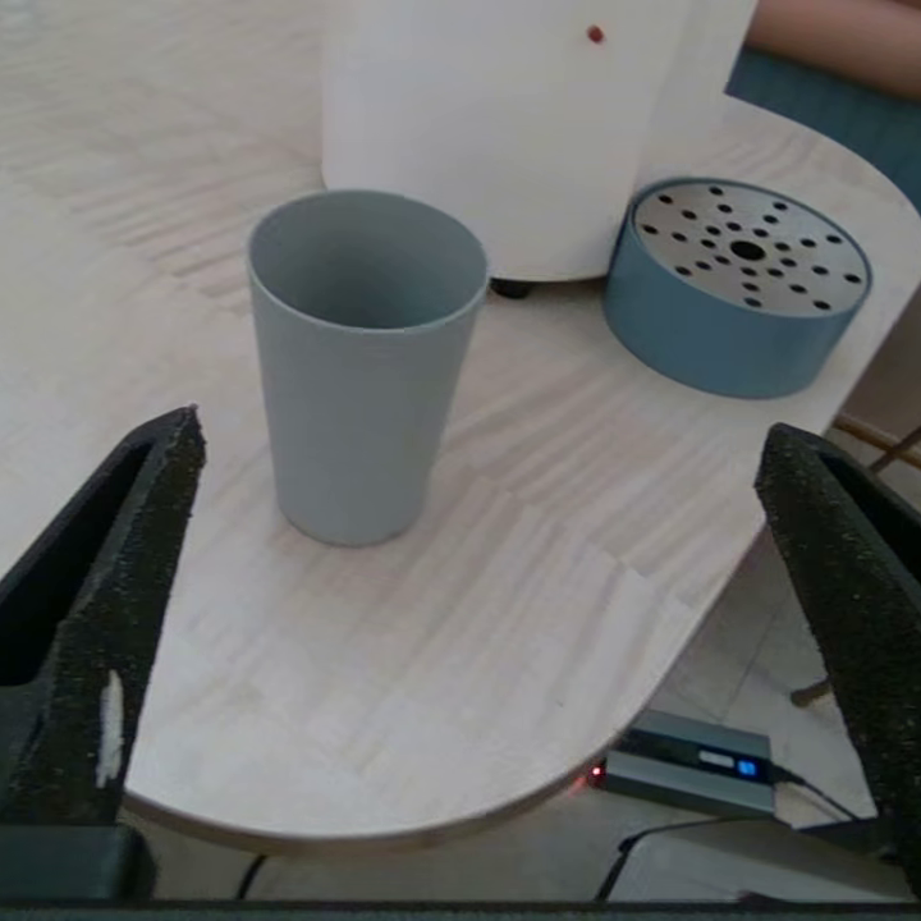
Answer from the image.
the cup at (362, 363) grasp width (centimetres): 7
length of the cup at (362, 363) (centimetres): 13
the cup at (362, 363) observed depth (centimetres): 26
